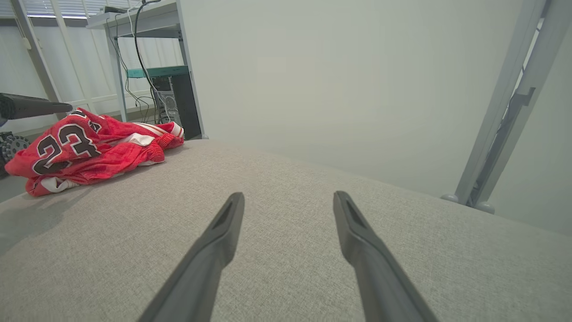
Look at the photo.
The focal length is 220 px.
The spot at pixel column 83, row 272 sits 20 cm from the camera.
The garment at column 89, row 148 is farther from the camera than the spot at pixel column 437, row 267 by 14 cm.
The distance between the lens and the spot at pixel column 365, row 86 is 55 cm.
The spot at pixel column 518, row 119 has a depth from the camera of 41 cm.
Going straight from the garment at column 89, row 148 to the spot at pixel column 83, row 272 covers 21 cm.
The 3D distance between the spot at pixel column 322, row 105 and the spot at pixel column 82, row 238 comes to 58 cm.
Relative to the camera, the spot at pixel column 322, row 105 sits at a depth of 64 cm.
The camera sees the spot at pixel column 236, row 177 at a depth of 35 cm.
